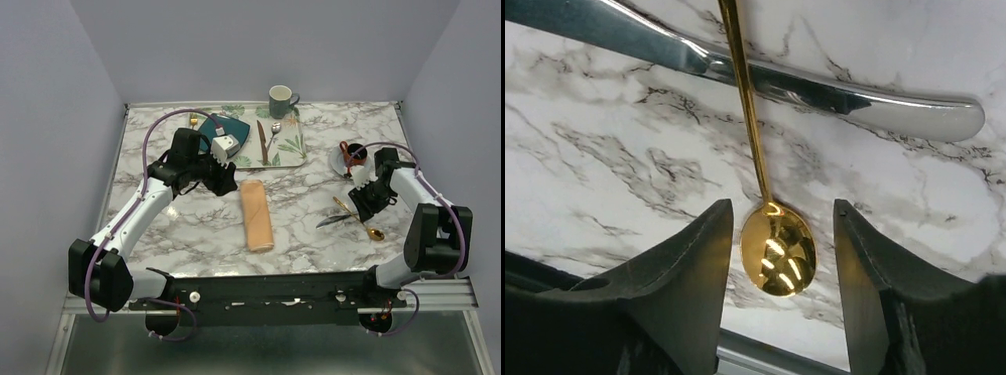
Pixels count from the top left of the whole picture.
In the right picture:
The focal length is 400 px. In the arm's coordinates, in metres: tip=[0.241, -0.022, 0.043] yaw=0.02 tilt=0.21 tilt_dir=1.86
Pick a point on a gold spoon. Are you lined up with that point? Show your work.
Gold spoon: pixel (777, 250)
Spot straight below the gripper: (788, 156)
Error right in the picture ≈ -0.006 m
Error up in the picture ≈ -0.046 m
Picture right, in the arm's axes = (cos(yaw), sin(yaw)) = (cos(0.02), sin(0.02)) = (1.000, 0.020)
Picture up, in the arm's axes = (-sin(yaw), cos(yaw)) = (-0.020, 1.000)
Move = error right × picture right + error up × picture up = -0.006 × (1.000, 0.020) + (-0.046) × (-0.020, 1.000) = (-0.005, -0.046) m
New position = tip + move = (0.241, -0.022) + (-0.005, -0.046) = (0.236, -0.068) m
Length of the move = √((-0.005)² + (-0.046)²) = 0.046 m
Lined up (within 0.02 m)? 0.046 ≥ 0.02, so no
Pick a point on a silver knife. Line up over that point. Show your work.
Silver knife: pixel (876, 105)
Spot straight below the gripper: (788, 156)
Error right in the picture ≈ 0.035 m
Error up in the picture ≈ 0.029 m
Picture right, in the arm's axes = (cos(yaw), sin(yaw)) = (cos(0.02), sin(0.02)) = (1.000, 0.020)
Picture up, in the arm's axes = (-sin(yaw), cos(yaw)) = (-0.020, 1.000)
Move = error right × picture right + error up × picture up = 0.035 × (1.000, 0.020) + 0.029 × (-0.020, 1.000) = (0.034, 0.030) m
New position = tip + move = (0.241, -0.022) + (0.034, 0.030) = (0.275, 0.008) m
Length of the move = √(0.034² + 0.030²) = 0.045 m
Already lined up (within 0.02 m)? 0.045 ≥ 0.02, so no
